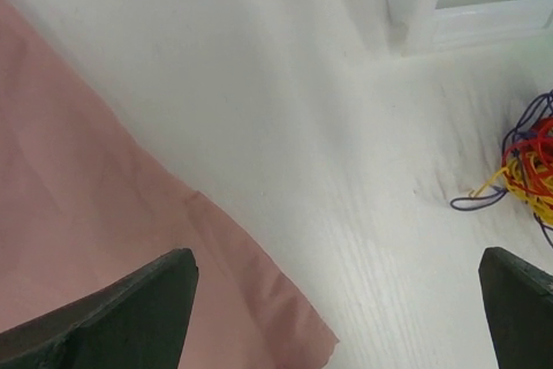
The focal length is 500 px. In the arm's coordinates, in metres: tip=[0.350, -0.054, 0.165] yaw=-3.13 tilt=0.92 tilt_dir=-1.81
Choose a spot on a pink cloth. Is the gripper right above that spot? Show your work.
Pink cloth: at (14, 204)
Spot straight below the gripper: (259, 223)
Offset right in the picture ≈ -0.121 m
Offset up in the picture ≈ 0.013 m
Picture right, in the arm's axes = (cos(yaw), sin(yaw)) = (cos(-3.13), sin(-3.13)) = (-1.000, -0.012)
Picture up, in the arm's axes = (-sin(yaw), cos(yaw)) = (0.012, -1.000)
Move = offset right · picture right + offset up · picture up = -0.121 · (-1.000, -0.012) + 0.013 · (0.012, -1.000) = (0.121, -0.012) m
Target = tip + move = (0.350, -0.054) + (0.121, -0.012) = (0.471, -0.066) m
Distance to move = √(0.121² + (-0.012)²) = 0.122 m
Lined up (within 0.02 m)? 0.122 ≥ 0.02, so no
